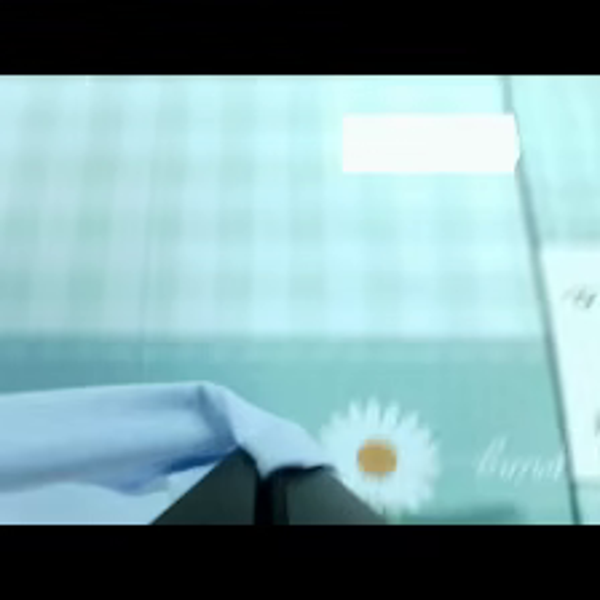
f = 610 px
Q1. Please give distance of the surface at (218, 162) from the surface at (44, 234).
A1. That's roughly 21.6 cm.

Q2. Where along the depth axis is the surface at (84, 250), counting from the camera?
A2. 68.7 cm from the camera.

Q3. Find the real distance, not the image one, between the surface at (593, 405) and the surface at (255, 370).
A3. Roughly 33.8 cm.

Q4. If I'm looking through this camera, how far away is the surface at (218, 162)?
A4. Approximately 72.4 cm.

Q5. Camera distance of the surface at (207, 188)?
A5. Close to 71.2 cm.

